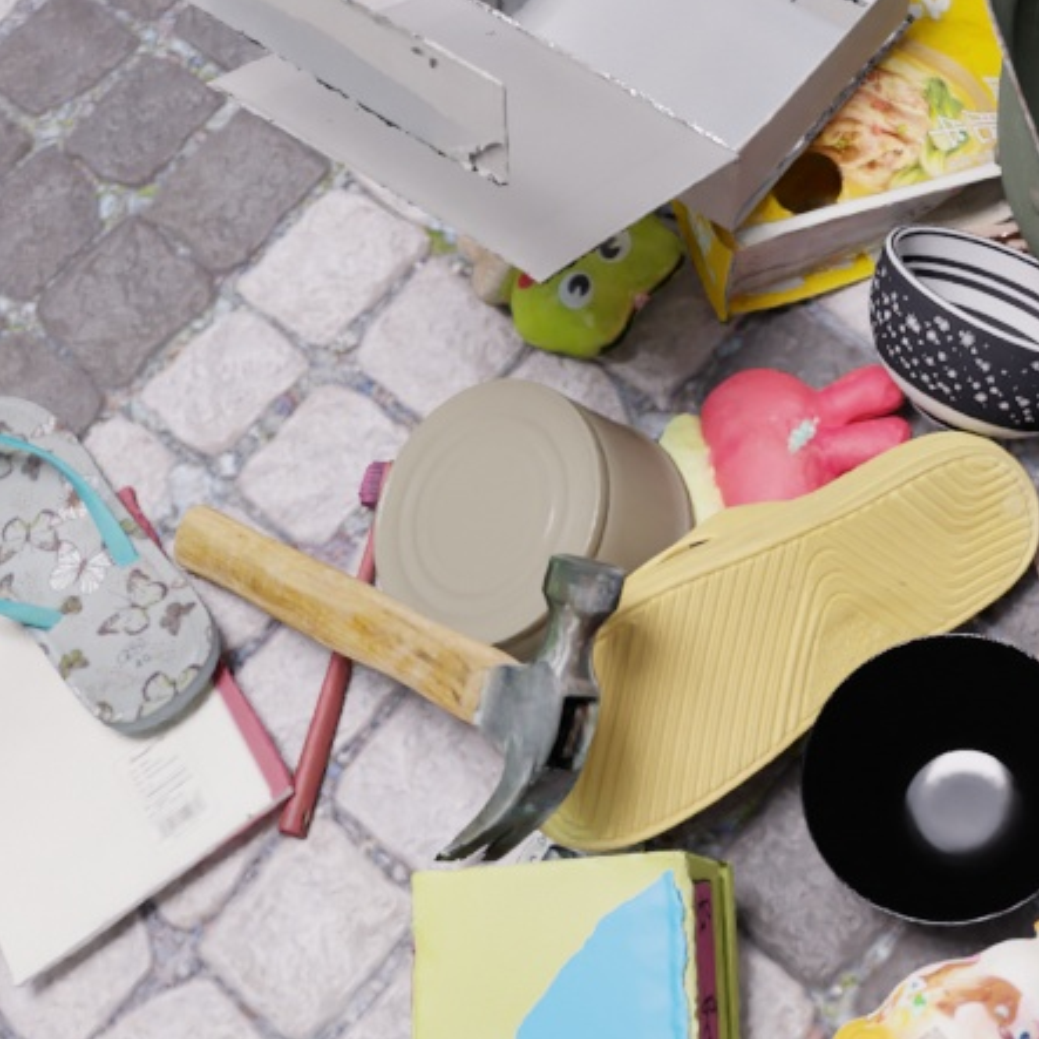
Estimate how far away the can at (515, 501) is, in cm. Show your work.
Opposite edges: (412, 431), (659, 553)
Real size parallel to the image plane: about 12.5 cm
Size in pixels = sqrt((659 - 412)^2 + (553 - 431)^2) = 275 px
Focal length: about 2150 px
Distance from the camera = focal length * real size / size in pixels = 2150 * 12.5 / 275 = 97.7 cm
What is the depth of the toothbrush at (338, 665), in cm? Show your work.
Opposite edges: (386, 461), (293, 839)
Real size parallel to the image plane: about 18.5 cm
Size in pixels = sqrt((386 - 293)^2 + (839 - 461)^2) = 389 px
Distance from the camera = focal length * real size / size in pixels = 2150 * 18.5 / 389 = 102.2 cm
